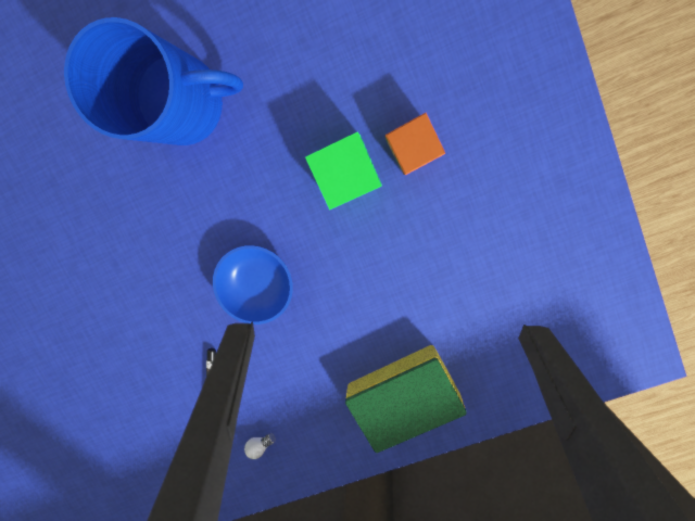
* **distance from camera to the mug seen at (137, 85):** 403 mm
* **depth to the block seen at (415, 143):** 364 mm
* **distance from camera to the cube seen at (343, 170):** 363 mm
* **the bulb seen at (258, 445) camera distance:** 467 mm
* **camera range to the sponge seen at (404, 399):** 420 mm
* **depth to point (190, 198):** 431 mm
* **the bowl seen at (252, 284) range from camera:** 441 mm
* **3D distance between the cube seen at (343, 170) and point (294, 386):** 249 mm
